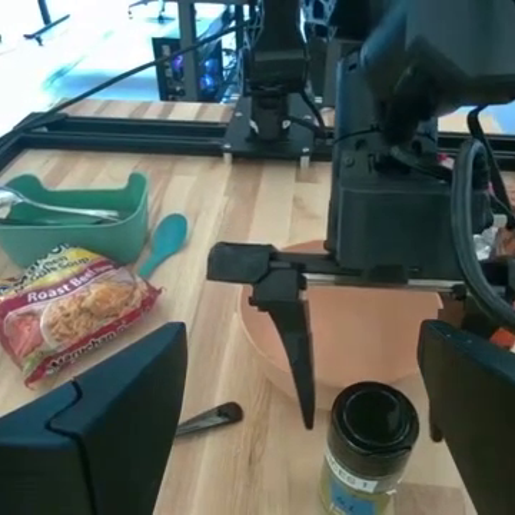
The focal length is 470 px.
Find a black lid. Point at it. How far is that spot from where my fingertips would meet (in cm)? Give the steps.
Where the fingertips would meet: pixel (312, 343), depth: about 11.0 cm
Black lid: pixel (372, 417), depth: about 23.5 cm
Ahead = object depth - fingertip depth = 23.5 - 11.0 = 12.5 cm
Right of the fingertips: about 4.3 cm
Down from the fingertips: about 6.0 cm
Distance = sqrt(ahead^2 + right^2 + down^2) = sqrt(12.5^2 + 4.3^2 + 6.0^2) = 14.5 cm
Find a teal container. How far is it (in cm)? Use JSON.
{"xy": [112, 238], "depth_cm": 45.0}
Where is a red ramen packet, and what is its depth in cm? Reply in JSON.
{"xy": [57, 309], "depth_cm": 36.9}
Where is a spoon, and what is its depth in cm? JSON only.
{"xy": [169, 236], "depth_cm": 50.7}
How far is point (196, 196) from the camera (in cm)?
58.5
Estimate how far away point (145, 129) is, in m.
0.710
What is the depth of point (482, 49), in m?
0.166
